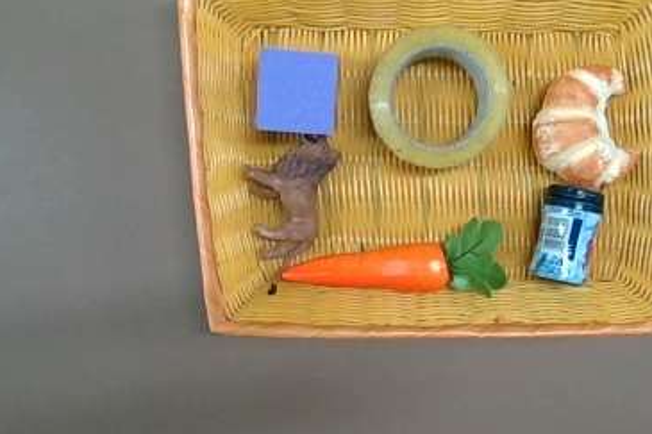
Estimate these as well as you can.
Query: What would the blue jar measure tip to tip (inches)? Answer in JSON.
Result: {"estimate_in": 3.0}
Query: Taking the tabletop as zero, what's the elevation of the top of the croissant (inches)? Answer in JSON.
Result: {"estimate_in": 1.7}
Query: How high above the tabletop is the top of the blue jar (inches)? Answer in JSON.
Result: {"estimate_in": 1.3}
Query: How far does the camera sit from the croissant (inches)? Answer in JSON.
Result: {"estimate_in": 21.7}
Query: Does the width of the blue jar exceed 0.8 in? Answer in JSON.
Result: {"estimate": true}
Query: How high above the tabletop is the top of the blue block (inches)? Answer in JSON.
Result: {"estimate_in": 2.6}
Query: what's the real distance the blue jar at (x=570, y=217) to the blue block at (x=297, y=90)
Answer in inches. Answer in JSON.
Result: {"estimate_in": 9.6}
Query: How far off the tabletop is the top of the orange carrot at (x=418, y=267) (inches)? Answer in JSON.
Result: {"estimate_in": 0.8}
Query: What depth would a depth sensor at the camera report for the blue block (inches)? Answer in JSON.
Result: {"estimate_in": 20.7}
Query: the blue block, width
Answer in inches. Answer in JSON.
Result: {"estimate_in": 2.3}
